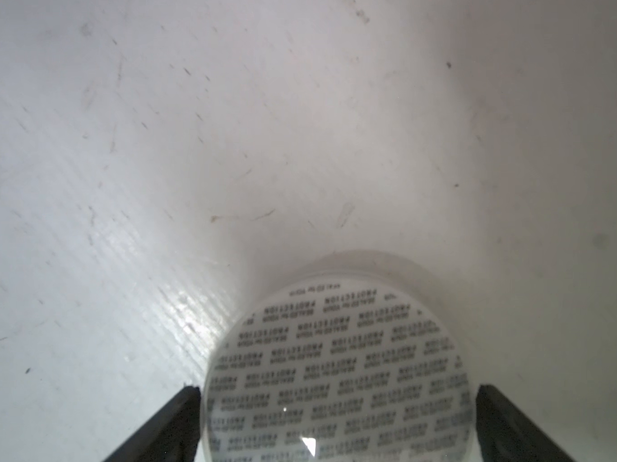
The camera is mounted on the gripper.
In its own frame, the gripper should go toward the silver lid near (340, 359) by 0.0 cm left and 1.7 cm up.
